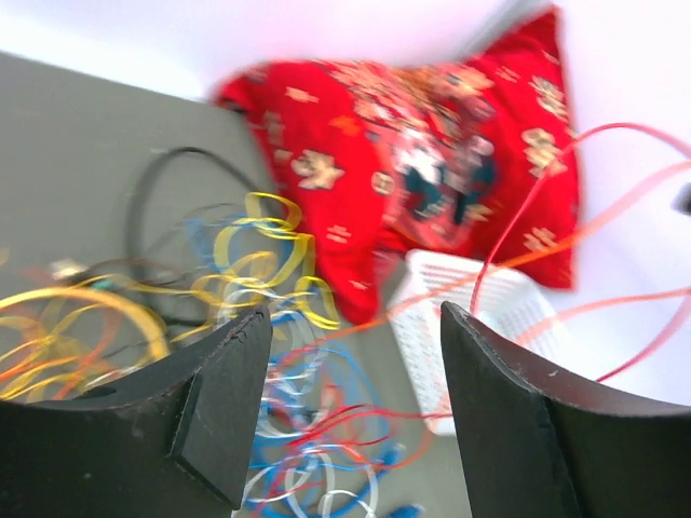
| the point at x=516, y=439 or the point at x=558, y=261 farther away | point at x=558, y=261 |
| the point at x=655, y=223 ↔ the point at x=558, y=261 distance (m) | 0.162 |
| 3D dist the point at x=476, y=414 to the point at x=117, y=310 (m) | 0.376 |
| viewer distance to the point at x=476, y=414 (m) | 0.103 |
| depth at the point at x=117, y=310 (m) | 0.387 |
| Euclidean the point at x=516, y=439–the point at x=104, y=322 (m) | 0.390 |
